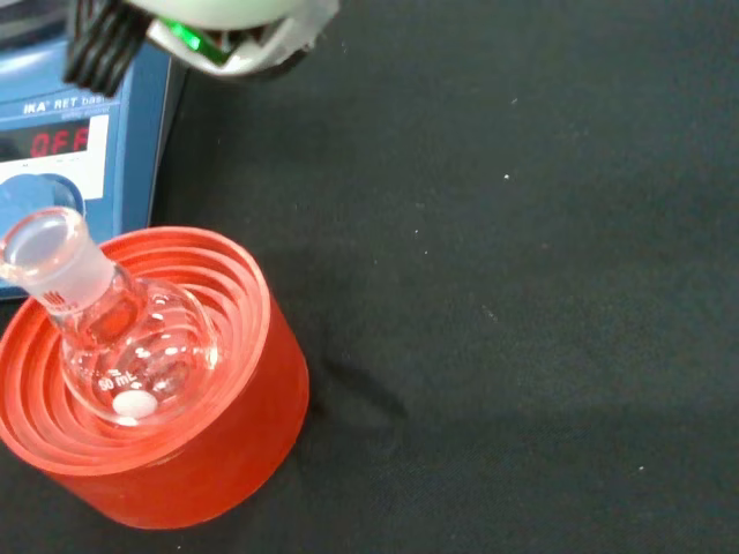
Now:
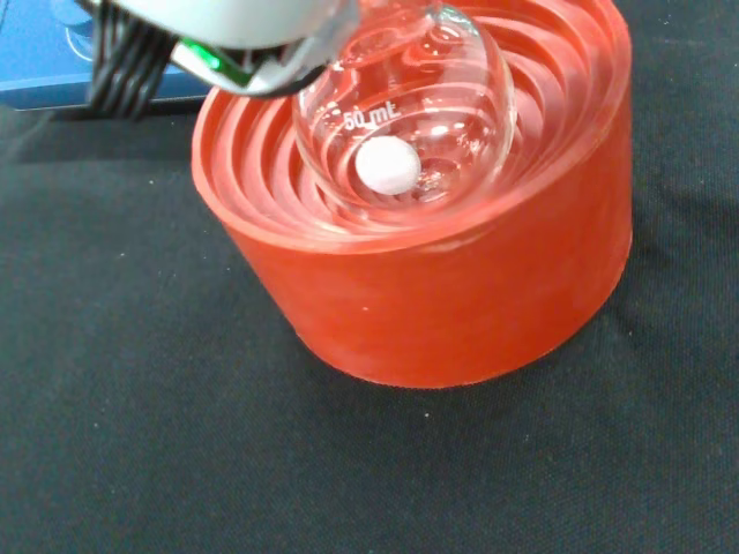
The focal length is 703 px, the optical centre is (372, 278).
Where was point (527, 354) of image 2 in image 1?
[241, 495]
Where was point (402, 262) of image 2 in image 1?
[138, 472]
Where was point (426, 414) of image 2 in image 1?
[179, 547]
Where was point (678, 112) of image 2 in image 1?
[339, 299]
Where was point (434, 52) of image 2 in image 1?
[151, 323]
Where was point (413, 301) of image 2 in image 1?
[153, 487]
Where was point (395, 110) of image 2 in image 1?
[130, 359]
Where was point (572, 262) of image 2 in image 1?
[254, 440]
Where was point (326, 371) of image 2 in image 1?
[110, 524]
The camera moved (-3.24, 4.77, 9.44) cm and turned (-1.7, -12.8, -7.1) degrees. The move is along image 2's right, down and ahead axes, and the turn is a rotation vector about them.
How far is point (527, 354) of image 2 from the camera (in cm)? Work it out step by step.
Same point in image 1: (241, 495)
Lens distortion: small
With the camera's turn undone = (241, 495) rotated by (1.7, 12.8, 7.1) degrees = (376, 461)
Parallax in x = 376 − 527 = -151 px
Pixels from centre = 376 − 372 = 4 px
Depth = (focal length × move right − pixels from centre × move ahead) / parallax = (703 × (-3.24) − 4 × 9.44) / (-151) = (-2277.72 − 37.76) / (-151) = -2315.48 / (-151) = 15.3 cm
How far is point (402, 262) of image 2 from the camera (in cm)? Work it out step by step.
Same point in image 1: (138, 472)
Lens distortion: small
With the camera's turn undone = (138, 472) rotated by (1.7, 12.8, 7.1) degrees = (284, 421)
Parallax in y = 421 − 262 = 159 px
Pixels from centre = 421 − 278 = 143 px
Depth = (focal length × move down − pixels from centre × move ahead) / parallax = (703 × 4.77 − 143 × 9.44) / 159 = (3353.31 − 1349.92) / 159 = 2003.39 / 159 = 12.6 cm
